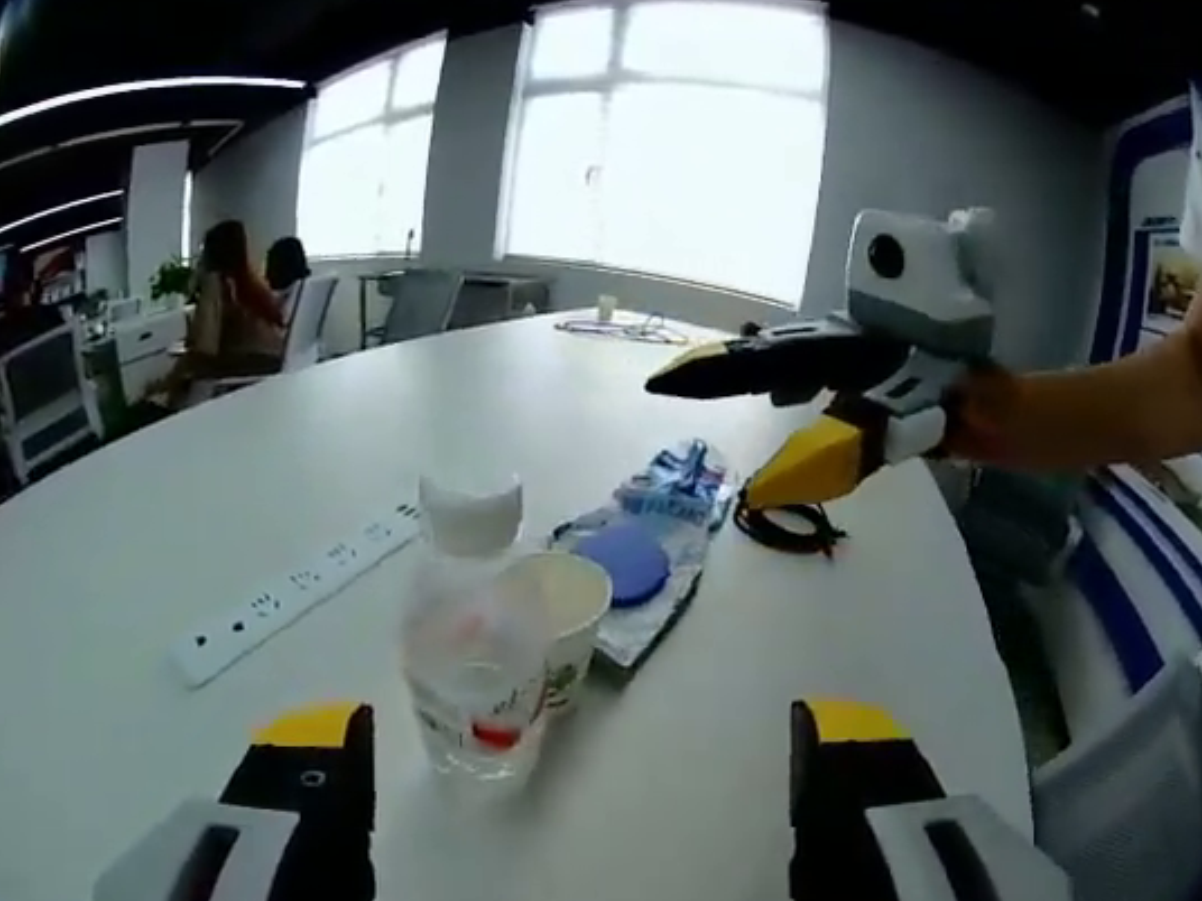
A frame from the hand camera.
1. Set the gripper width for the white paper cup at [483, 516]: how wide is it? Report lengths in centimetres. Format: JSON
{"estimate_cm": 3.0}
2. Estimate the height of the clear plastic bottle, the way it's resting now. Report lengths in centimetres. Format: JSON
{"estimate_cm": 17.6}
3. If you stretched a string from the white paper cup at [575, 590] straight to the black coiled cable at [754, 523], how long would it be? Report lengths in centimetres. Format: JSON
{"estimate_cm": 28.8}
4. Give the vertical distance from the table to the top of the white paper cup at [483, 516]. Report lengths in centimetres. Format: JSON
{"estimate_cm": 18.0}
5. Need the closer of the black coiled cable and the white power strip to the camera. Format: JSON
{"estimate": "white power strip"}
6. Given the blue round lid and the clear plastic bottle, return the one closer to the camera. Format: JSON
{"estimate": "clear plastic bottle"}
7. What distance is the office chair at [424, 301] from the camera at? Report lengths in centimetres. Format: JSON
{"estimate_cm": 129.8}
